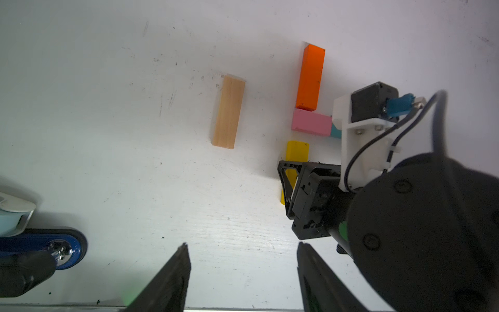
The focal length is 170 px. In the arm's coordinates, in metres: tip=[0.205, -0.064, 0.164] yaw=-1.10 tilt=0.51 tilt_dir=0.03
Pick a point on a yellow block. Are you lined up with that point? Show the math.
Yellow block: pixel (297, 151)
Spot straight below the gripper: (222, 191)
Gap right in the image: about 0.107 m
Gap up in the image: about 0.052 m
Image right, in the arm's axes = (cos(yaw), sin(yaw)) = (cos(-1.10), sin(-1.10)) = (0.454, -0.891)
Image up, in the arm's axes = (-sin(yaw), cos(yaw)) = (0.891, 0.454)
Move = gap right * image right + gap up * image up = 0.107 * (0.454, -0.891) + 0.052 * (0.891, 0.454) = (0.095, -0.072) m
New position = tip + move = (0.205, -0.064) + (0.095, -0.072) = (0.300, -0.136) m
Distance to move = sqrt(0.095^2 + (-0.072)^2) = 0.119 m
Lined up (within 0.02 m)? 0.119 >= 0.02, so no
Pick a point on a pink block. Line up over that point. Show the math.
Pink block: pixel (310, 122)
Spot straight below the gripper: (222, 191)
Gap right in the image: about 0.129 m
Gap up in the image: about 0.091 m
Image right, in the arm's axes = (cos(yaw), sin(yaw)) = (cos(-1.10), sin(-1.10)) = (0.454, -0.891)
Image up, in the arm's axes = (-sin(yaw), cos(yaw)) = (0.891, 0.454)
Move = gap right * image right + gap up * image up = 0.129 * (0.454, -0.891) + 0.091 * (0.891, 0.454) = (0.140, -0.074) m
New position = tip + move = (0.205, -0.064) + (0.140, -0.074) = (0.345, -0.138) m
Distance to move = sqrt(0.140^2 + (-0.074)^2) = 0.158 m
Lined up to begin with (within 0.02 m)? 0.158 >= 0.02, so no
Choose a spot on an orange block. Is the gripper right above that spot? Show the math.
Orange block: pixel (312, 63)
Spot straight below the gripper: (222, 191)
Gap right in the image: about 0.133 m
Gap up in the image: about 0.173 m
Image right, in the arm's axes = (cos(yaw), sin(yaw)) = (cos(-1.10), sin(-1.10)) = (0.454, -0.891)
Image up, in the arm's axes = (-sin(yaw), cos(yaw)) = (0.891, 0.454)
Move = gap right * image right + gap up * image up = 0.133 * (0.454, -0.891) + 0.173 * (0.891, 0.454) = (0.215, -0.040) m
New position = tip + move = (0.205, -0.064) + (0.215, -0.040) = (0.420, -0.104) m
Distance to move = sqrt(0.215^2 + (-0.040)^2) = 0.219 m
Lined up (within 0.02 m)? 0.219 >= 0.02, so no
